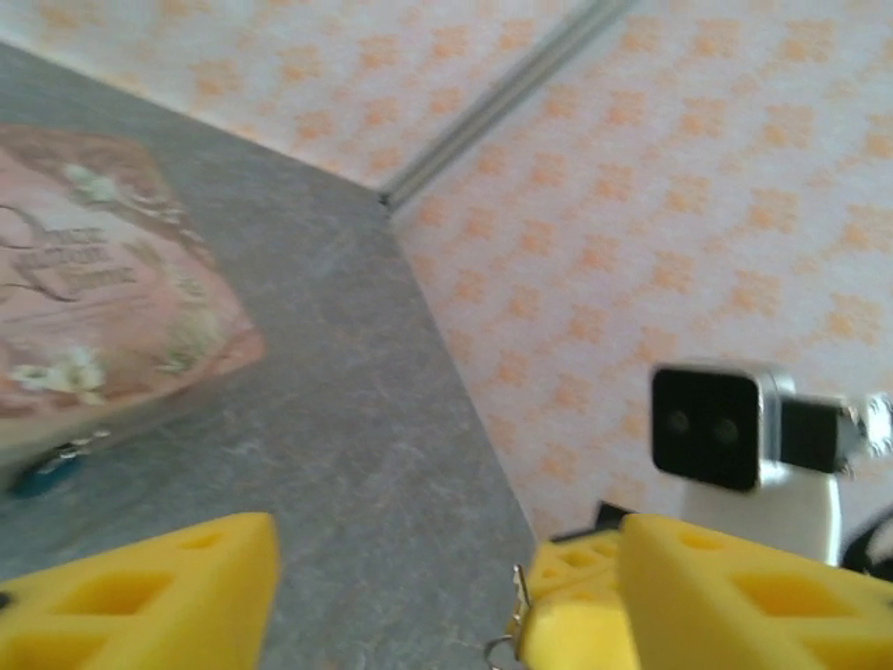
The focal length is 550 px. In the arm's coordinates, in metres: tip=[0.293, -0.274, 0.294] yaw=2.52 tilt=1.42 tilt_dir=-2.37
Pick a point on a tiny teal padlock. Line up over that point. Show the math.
Tiny teal padlock: pixel (42, 476)
Spot straight below the gripper: below the image
Gap right in the image ≈ -0.032 m
Gap up in the image ≈ 0.113 m
Image right, in the arm's axes = (cos(yaw), sin(yaw)) = (cos(2.52), sin(2.52)) = (-0.813, 0.582)
Image up, in the arm's axes = (-sin(yaw), cos(yaw)) = (-0.582, -0.813)
Move = gap right × image right + gap up × image up = -0.032 × (-0.813, 0.582) + 0.113 × (-0.582, -0.813) = (-0.040, -0.110) m
Target = tip + move = (0.293, -0.274) + (-0.040, -0.110) = (0.253, -0.384) m
Distance to move = √((-0.040)² + (-0.110)²) = 0.117 m
Lined up before moving (within 0.02 m)? 0.117 ≥ 0.02, so no
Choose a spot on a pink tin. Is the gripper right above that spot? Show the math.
Pink tin: pixel (98, 293)
Spot straight below the gripper: below the image
Gap right in the image ≈ -0.065 m
Gap up in the image ≈ 0.189 m
Image right, in the arm's axes = (cos(yaw), sin(yaw)) = (cos(2.52), sin(2.52)) = (-0.813, 0.582)
Image up, in the arm's axes = (-sin(yaw), cos(yaw)) = (-0.582, -0.813)
Move = gap right × image right + gap up × image up = -0.065 × (-0.813, 0.582) + 0.189 × (-0.582, -0.813) = (-0.057, -0.191) m
Target = tip + move = (0.293, -0.274) + (-0.057, -0.191) = (0.236, -0.465) m
Distance to move = √((-0.057)² + (-0.191)²) = 0.199 m
Lined up (within 0.02 m)? 0.199 ≥ 0.02, so no
